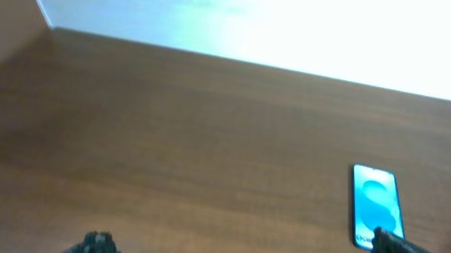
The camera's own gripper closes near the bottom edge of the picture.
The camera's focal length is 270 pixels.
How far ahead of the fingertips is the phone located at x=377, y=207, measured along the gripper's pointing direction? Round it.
0.28 m

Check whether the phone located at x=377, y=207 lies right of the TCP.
Yes

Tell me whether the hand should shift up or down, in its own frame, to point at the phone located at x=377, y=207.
Down

